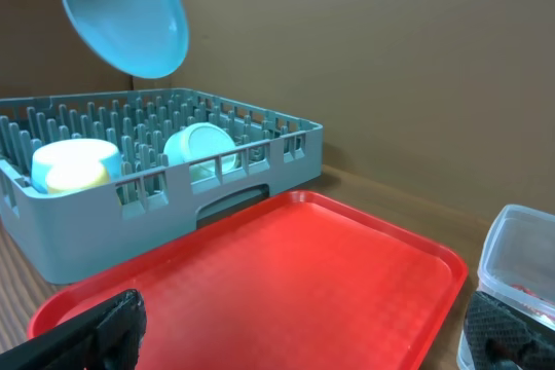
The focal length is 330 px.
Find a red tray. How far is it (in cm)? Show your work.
Location: (300, 287)
Opposite edges: (86, 280), (464, 280)
Apparent size = 464 − 86 = 378 px
Real size ≈ 41.2 cm
Distance = focal length × real size ÷ apparent size = 330 × 41.2 ÷ 378 = 36.0 cm
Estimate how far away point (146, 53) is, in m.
0.49
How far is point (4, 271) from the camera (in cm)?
35.6
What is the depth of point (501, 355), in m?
0.08
